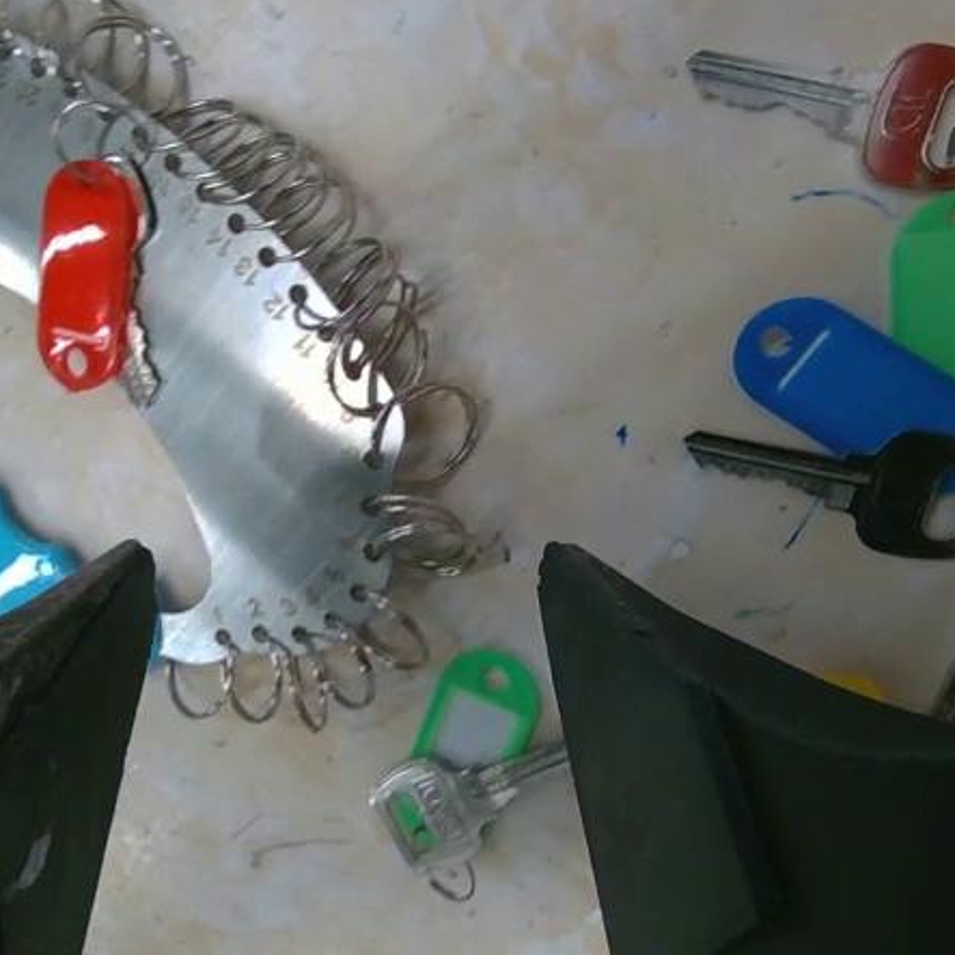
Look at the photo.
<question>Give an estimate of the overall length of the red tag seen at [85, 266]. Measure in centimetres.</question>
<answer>4.8 cm or so.</answer>
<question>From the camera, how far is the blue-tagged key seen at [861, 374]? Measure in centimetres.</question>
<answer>Roughly 15.0 cm from the viewpoint.</answer>
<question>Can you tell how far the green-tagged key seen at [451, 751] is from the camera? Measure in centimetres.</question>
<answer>Its depth is about 18.6 cm.</answer>
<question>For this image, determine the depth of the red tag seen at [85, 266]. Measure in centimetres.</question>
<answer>Roughly 17.7 cm from the viewpoint.</answer>
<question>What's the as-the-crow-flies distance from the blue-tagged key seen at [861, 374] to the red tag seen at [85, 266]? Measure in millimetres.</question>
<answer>Best guess: 153 mm.</answer>
